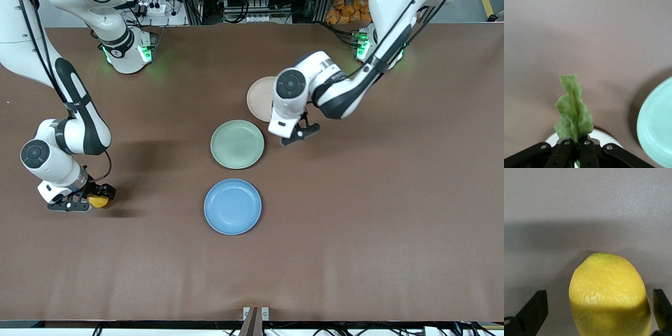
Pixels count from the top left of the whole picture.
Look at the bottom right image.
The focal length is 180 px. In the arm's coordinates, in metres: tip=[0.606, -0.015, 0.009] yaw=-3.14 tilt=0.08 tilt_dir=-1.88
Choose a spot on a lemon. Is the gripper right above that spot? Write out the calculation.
Lemon: at (608, 298)
Going straight down, the gripper lands at: (600, 292)
Gap right in the picture ≈ 0.007 m
Gap up in the picture ≈ 0.011 m (as if seen from straight overhead; perspective puts the point's pixel below the landing spot)
Picture right, in the arm's axes = (cos(yaw), sin(yaw)) = (cos(-3.14), sin(-3.14)) = (-1.000, -0.002)
Picture up, in the arm's axes = (-sin(yaw), cos(yaw)) = (0.002, -1.000)
Move = gap right · picture right + gap up · picture up = 0.007 · (-1.000, -0.002) + 0.011 · (0.002, -1.000) = (-0.007, -0.011) m
Target = tip + move = (0.606, -0.015) + (-0.007, -0.011) = (0.599, -0.026) m
Distance to move = √((-0.007)² + (-0.011)²) = 0.013 m
Lined up (within 0.02 m)? 0.013 < 0.02, so yes
